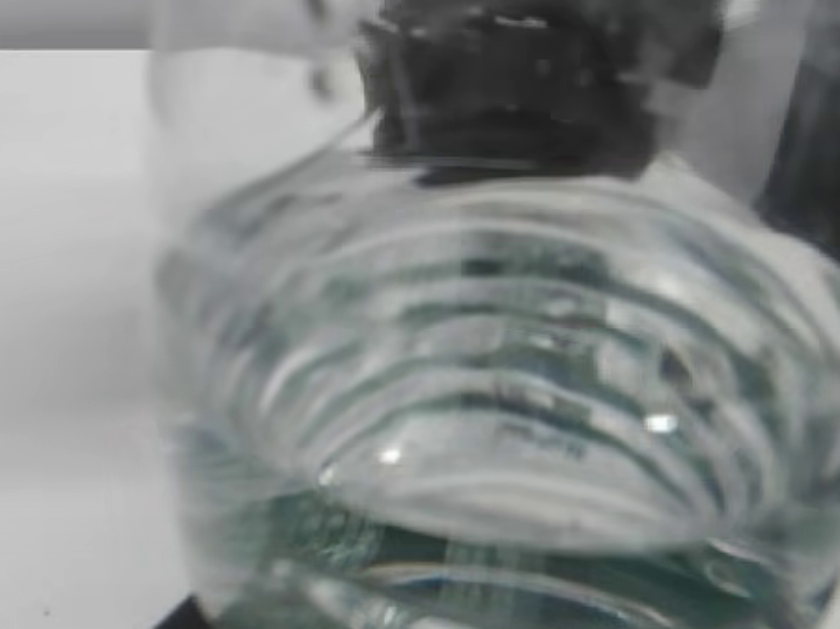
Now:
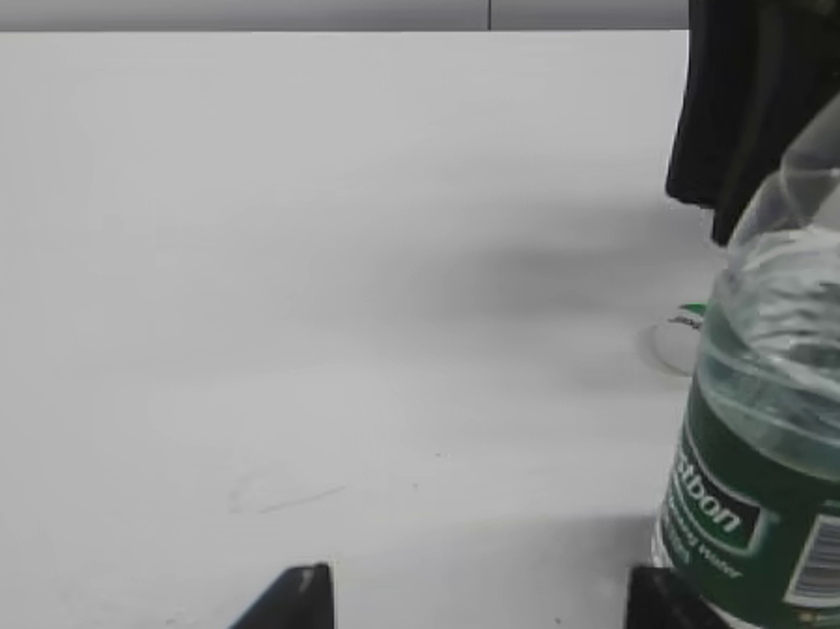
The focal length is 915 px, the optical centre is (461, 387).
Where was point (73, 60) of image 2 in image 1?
out of view
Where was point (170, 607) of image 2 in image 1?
out of view
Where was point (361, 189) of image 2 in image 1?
out of view
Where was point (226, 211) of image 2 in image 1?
out of view
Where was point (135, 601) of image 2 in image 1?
out of view
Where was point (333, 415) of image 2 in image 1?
out of view
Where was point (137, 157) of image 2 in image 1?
out of view
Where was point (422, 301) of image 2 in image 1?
out of view
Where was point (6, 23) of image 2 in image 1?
out of view
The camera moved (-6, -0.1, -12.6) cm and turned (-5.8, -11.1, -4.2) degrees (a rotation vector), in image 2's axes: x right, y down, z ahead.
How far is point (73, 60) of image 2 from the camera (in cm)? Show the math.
Same point in image 1: out of view, so can't triangulate
Estimated depth ≈ 55.6 cm
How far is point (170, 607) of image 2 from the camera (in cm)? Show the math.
Same point in image 1: out of view, so can't triangulate
Estimated depth ≈ 26.0 cm
